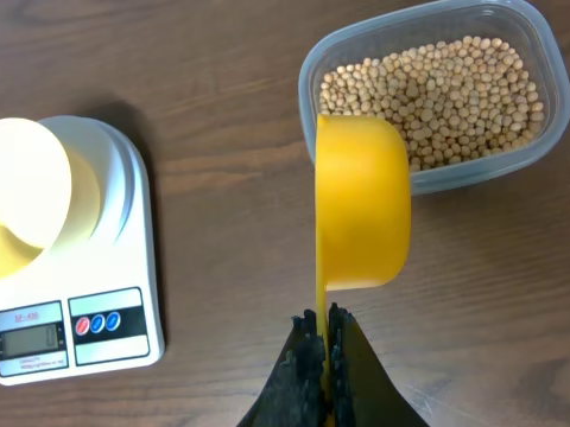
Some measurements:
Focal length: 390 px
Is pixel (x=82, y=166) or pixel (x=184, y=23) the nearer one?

pixel (x=82, y=166)

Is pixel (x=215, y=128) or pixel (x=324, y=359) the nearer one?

pixel (x=324, y=359)

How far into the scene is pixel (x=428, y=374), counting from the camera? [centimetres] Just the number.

26.8

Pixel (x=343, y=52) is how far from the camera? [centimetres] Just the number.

26.3

